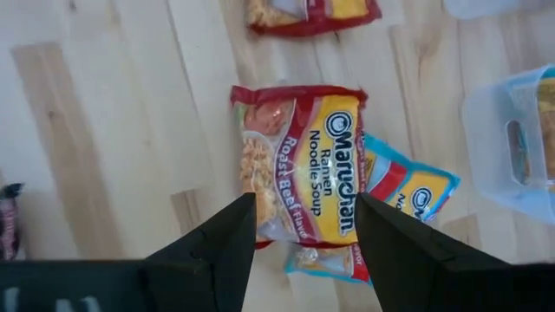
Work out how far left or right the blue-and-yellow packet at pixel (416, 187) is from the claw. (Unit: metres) The lateral offset of the blue-and-yellow packet at pixel (416, 187) from the gripper fingertips is 0.112 m to the right.
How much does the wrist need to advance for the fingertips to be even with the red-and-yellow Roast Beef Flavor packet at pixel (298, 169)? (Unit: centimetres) In the gripper's forward direction, the gap from the tips to the red-and-yellow Roast Beef Flavor packet at pixel (298, 169) measures 12.2 cm.
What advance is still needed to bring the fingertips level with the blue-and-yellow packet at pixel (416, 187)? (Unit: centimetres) Along the tool axis, the blue-and-yellow packet at pixel (416, 187) sits beyond the tool tip by 13.3 cm.
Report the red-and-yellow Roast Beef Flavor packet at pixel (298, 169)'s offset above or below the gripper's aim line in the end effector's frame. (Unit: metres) The up/down move of the end effector in its own frame that lines it up with the red-and-yellow Roast Beef Flavor packet at pixel (298, 169) is 0.035 m down.
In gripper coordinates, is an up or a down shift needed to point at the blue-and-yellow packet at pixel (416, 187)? To aim directly at the blue-and-yellow packet at pixel (416, 187), the end effector must shift, in its own frame, down.
